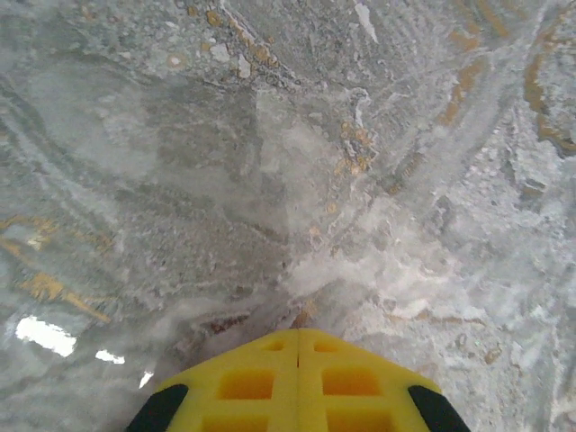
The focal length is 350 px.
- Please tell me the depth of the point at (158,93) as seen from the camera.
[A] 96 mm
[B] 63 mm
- [A] 96 mm
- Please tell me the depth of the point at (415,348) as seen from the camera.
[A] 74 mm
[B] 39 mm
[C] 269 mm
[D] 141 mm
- [D] 141 mm
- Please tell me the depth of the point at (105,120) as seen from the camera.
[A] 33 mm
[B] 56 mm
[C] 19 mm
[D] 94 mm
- [D] 94 mm
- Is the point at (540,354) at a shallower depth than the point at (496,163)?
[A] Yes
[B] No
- [B] No
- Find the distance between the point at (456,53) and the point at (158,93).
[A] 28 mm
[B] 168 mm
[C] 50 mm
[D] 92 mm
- [D] 92 mm
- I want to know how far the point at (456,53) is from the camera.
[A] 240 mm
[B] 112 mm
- [B] 112 mm
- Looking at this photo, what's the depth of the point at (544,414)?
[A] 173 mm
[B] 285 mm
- [A] 173 mm
